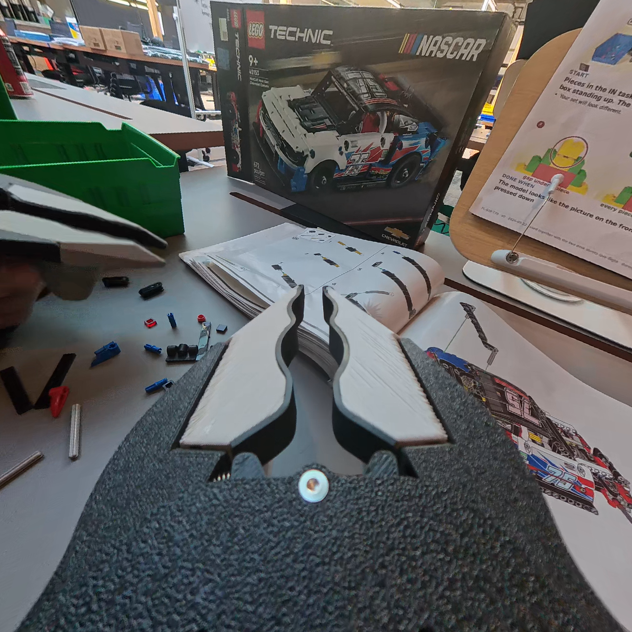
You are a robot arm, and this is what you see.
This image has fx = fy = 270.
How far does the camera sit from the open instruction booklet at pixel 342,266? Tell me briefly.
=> The open instruction booklet at pixel 342,266 lies at roughly 0.308m from the camera.
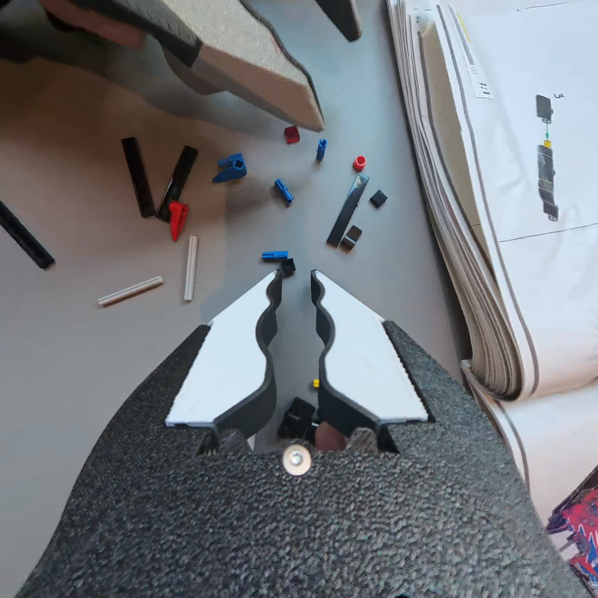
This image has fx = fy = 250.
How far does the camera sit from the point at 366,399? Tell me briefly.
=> The point at 366,399 lies at roughly 0.068m from the camera.
